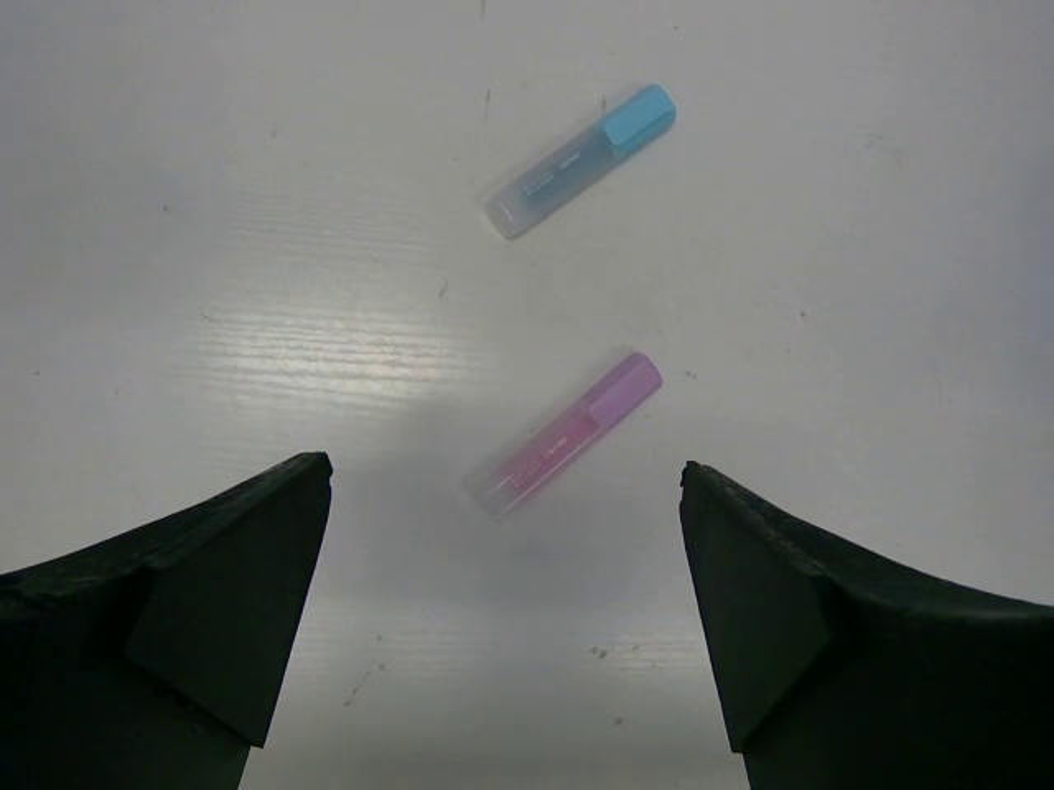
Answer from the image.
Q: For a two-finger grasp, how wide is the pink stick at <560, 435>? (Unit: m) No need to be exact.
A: 0.02 m.
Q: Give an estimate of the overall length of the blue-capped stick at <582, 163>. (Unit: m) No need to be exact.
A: 0.12 m.
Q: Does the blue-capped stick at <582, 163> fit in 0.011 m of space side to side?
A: No.
